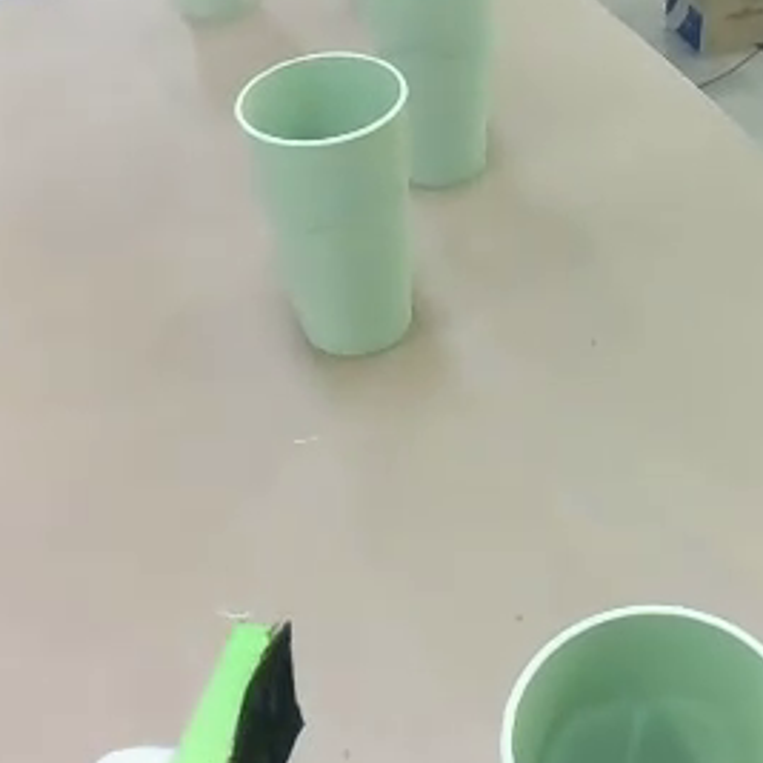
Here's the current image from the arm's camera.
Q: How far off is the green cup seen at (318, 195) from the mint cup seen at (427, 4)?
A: I get 17.1cm.
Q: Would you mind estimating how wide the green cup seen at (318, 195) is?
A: I'd put it at 7.4cm.
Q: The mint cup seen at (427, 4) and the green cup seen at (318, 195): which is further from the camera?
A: My answer is the mint cup.
